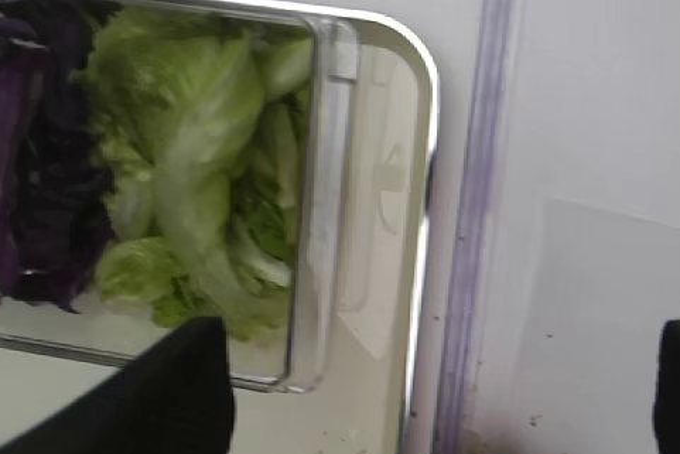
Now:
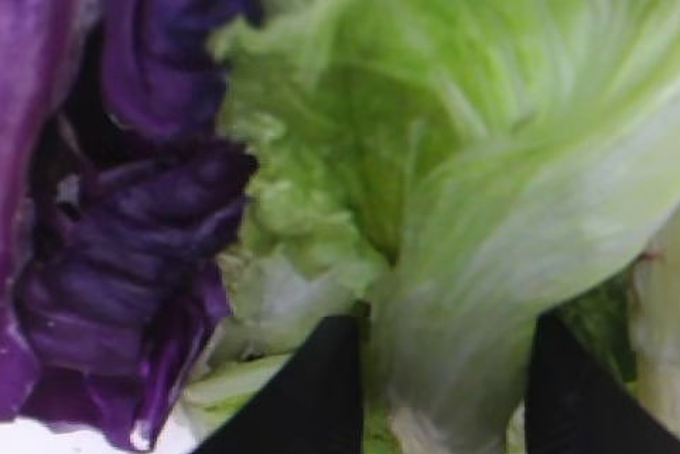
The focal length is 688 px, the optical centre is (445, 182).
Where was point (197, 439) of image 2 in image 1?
[101, 296]
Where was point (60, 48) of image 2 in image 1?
[26, 106]
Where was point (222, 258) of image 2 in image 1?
[104, 197]
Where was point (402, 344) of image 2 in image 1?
[165, 199]
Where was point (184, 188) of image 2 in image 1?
[82, 162]
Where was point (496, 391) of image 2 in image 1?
[209, 215]
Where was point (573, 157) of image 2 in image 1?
[203, 103]
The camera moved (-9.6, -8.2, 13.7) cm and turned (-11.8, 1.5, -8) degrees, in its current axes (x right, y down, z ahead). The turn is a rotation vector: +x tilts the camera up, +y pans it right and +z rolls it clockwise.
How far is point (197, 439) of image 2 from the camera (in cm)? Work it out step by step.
Match in image 1: (101, 296)
Lens distortion: small
With the camera's turn undone = (101, 296) rotated by (11.8, -1.5, 8) degrees = (77, 104)
Parallax in y = 104 − 439 = -335 px
Pixels from centre = 104 − 182 = -78 px
Depth = (focal length × move down − pixels from centre × move ahead) / parallax = (688 × (-8.2) − (-78) × 13.7) / (-335) = (-5641.6 − (-1068.6)) / (-335) = -4573 / (-335) = 13.7 cm
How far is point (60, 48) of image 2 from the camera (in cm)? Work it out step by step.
Match in image 1: (26, 106)
Lens distortion: small
With the camera's turn undone = (26, 106) rotated by (11.8, -1.5, 8) degrees = (3, -110)
Parallax in y = -110 − 48 = -158 px
Pixels from centre = -110 − 182 = -292 px
Depth = (focal length × move down − pixels from centre × move ahead) / parallax = (688 × (-8.2) − (-292) × 13.7) / (-158) = (-5641.6 − (-4000.4)) / (-158) = -1641.2 / (-158) = 10.4 cm
